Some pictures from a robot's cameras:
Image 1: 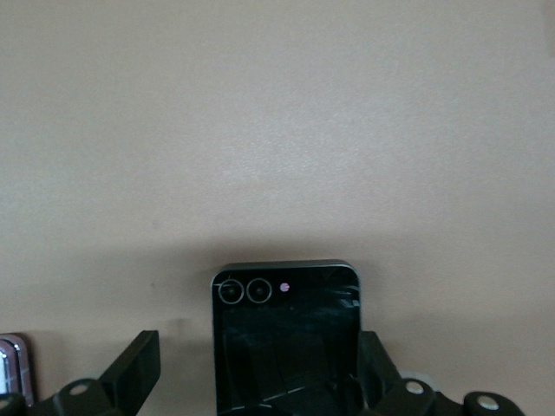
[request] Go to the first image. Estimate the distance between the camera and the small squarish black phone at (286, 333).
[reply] About 15.3 centimeters from the camera.
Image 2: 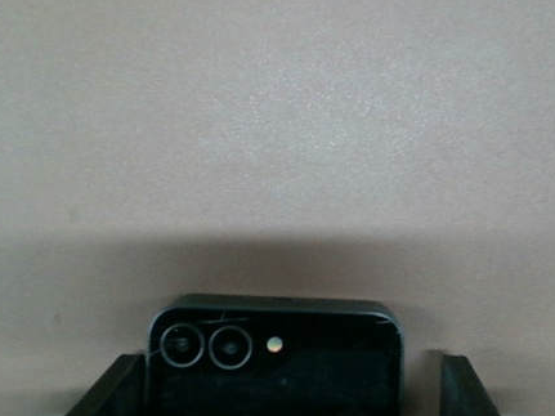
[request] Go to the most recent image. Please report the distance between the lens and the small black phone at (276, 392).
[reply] Around 13.9 centimeters.
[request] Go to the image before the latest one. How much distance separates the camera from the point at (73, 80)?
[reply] Close to 16.9 centimeters.
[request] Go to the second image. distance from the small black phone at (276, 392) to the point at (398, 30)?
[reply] Approximately 11.1 centimeters.
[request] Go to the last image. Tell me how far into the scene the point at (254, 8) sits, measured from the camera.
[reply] About 15.0 centimeters from the camera.
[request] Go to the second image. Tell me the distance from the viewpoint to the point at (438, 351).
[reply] 15.0 centimeters.
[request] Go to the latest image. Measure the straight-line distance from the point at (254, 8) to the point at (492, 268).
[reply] About 10.8 centimeters, straight-line.
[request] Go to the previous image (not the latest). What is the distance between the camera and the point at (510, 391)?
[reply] It's about 17.1 centimeters away.
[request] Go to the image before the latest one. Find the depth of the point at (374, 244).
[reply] Approximately 17.1 centimeters.
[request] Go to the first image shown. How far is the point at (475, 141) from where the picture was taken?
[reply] About 16.9 centimeters.
